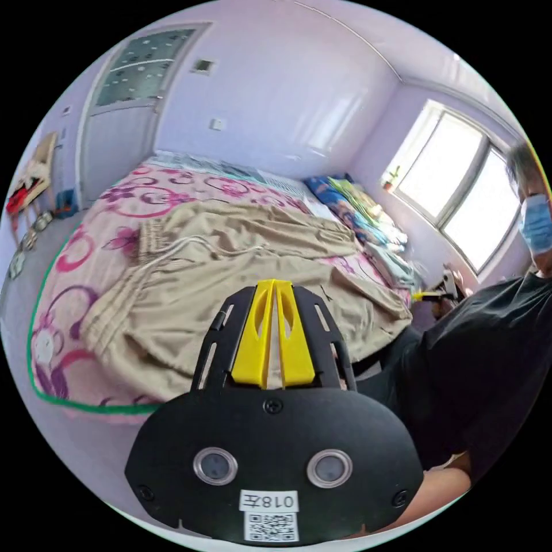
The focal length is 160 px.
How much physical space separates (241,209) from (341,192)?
1.415m

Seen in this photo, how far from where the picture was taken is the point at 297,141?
1505 mm

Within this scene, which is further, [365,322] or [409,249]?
[409,249]

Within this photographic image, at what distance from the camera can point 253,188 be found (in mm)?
1017

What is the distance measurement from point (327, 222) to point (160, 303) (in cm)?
95.7

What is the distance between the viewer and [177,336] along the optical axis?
235mm

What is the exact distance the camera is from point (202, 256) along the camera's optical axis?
37.4 cm

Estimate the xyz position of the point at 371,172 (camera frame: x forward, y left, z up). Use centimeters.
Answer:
(172.1, -130.8, 150.1)

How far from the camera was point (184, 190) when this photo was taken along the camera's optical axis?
2.133 ft

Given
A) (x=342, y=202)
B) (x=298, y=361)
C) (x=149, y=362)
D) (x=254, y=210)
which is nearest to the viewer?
(x=298, y=361)

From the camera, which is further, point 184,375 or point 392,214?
point 392,214

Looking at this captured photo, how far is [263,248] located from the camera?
0.515 meters

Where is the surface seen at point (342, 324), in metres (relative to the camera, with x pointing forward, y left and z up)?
(0.487, -0.209, -0.141)

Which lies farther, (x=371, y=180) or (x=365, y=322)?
(x=371, y=180)

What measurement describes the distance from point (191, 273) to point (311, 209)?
40.53 inches

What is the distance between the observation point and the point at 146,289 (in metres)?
0.241

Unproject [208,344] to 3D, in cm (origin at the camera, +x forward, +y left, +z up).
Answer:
(7.3, 3.5, -3.2)

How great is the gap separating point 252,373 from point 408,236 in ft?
7.224

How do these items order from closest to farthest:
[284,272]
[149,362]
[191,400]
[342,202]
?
[191,400] < [149,362] < [284,272] < [342,202]

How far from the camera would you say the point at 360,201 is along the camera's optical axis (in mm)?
1503

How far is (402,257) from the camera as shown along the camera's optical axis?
1.518 meters

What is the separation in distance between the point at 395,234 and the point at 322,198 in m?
0.866
